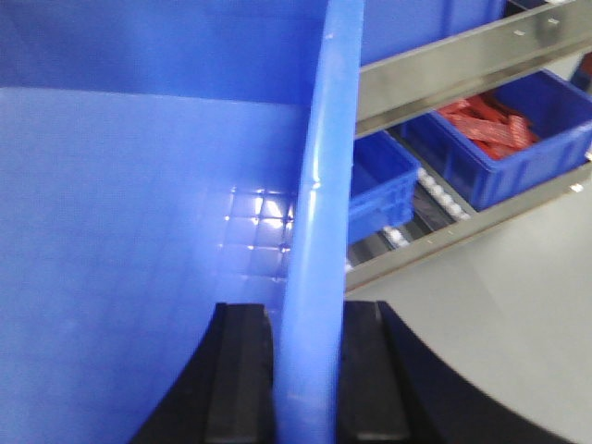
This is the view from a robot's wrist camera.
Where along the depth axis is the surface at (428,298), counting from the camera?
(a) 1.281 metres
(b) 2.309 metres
(a) 1.281 metres
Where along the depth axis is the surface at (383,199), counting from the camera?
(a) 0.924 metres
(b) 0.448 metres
(a) 0.924 metres
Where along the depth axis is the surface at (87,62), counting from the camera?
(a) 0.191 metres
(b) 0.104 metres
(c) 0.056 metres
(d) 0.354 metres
(d) 0.354 metres
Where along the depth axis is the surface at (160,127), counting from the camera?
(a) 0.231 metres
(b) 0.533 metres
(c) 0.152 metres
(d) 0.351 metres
(d) 0.351 metres
